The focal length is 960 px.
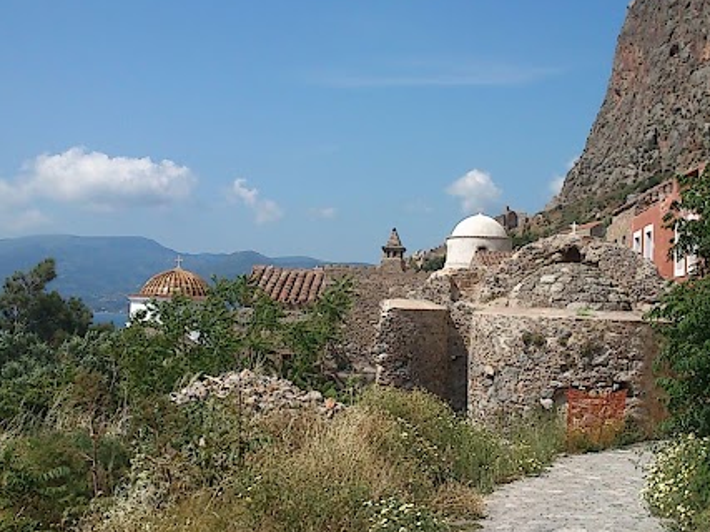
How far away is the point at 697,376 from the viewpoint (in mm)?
8399

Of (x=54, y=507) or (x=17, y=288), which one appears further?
(x=17, y=288)

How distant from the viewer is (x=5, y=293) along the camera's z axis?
37.5 m

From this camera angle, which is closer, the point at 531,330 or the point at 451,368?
the point at 531,330

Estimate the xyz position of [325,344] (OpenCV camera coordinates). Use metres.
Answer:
(-0.54, 1.42, 17.35)

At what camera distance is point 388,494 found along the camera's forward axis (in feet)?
27.4

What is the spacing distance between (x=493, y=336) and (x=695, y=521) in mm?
6937

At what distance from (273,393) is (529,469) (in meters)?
3.24

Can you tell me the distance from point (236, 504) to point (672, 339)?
13.9ft

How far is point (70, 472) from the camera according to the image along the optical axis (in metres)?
7.99

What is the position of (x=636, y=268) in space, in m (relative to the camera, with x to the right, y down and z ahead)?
(4.94, 0.04, 16.68)

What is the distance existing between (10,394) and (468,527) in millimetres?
5568

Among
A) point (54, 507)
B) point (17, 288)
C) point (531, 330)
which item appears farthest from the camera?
point (17, 288)

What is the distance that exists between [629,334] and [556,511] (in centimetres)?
472

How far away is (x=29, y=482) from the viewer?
7.43 meters

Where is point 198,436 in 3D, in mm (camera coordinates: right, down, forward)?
(-1425, 1554, 8876)

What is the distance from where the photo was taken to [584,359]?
13.7m

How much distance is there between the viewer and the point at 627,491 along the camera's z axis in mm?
10458

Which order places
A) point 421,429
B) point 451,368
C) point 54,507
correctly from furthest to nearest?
point 451,368 > point 421,429 > point 54,507

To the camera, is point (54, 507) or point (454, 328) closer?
point (54, 507)

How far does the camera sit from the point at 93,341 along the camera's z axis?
21345mm

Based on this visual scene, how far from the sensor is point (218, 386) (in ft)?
37.7

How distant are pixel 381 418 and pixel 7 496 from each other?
407 centimetres
